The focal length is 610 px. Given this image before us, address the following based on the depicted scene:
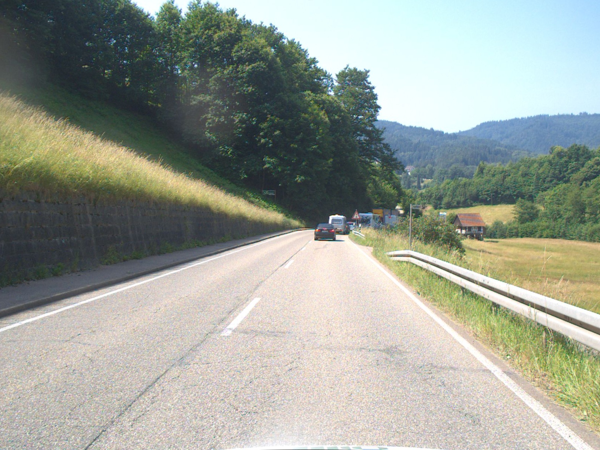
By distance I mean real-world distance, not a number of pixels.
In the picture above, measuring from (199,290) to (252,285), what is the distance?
145 cm

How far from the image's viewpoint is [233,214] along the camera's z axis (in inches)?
1714

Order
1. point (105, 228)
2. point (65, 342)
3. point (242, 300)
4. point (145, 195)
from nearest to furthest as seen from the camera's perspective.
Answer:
point (65, 342), point (242, 300), point (105, 228), point (145, 195)

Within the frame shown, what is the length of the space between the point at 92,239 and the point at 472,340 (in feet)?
41.4

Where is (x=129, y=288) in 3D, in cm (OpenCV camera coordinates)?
(-389, 139, 1393)

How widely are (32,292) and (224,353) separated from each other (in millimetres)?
6627

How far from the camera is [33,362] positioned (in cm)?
650

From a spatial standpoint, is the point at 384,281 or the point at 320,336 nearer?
the point at 320,336

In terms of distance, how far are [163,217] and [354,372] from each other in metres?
20.1

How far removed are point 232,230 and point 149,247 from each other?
2006cm

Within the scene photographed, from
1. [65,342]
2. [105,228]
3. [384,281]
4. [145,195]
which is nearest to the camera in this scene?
[65,342]

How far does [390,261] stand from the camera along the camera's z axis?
21.2 meters

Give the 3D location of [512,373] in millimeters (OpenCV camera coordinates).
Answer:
(2269, 1513, 6443)

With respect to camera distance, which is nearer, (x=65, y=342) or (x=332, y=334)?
(x=65, y=342)

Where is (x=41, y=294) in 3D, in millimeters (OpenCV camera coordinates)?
(-5013, 1285, 11823)

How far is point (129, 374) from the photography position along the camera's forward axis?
6213mm

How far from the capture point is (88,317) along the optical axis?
9.72m

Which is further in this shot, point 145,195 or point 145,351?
point 145,195

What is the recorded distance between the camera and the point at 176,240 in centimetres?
2696

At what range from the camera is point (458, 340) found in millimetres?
8072

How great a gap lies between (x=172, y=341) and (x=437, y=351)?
131 inches

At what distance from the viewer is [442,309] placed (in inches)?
426

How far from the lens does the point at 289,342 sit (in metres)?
7.88
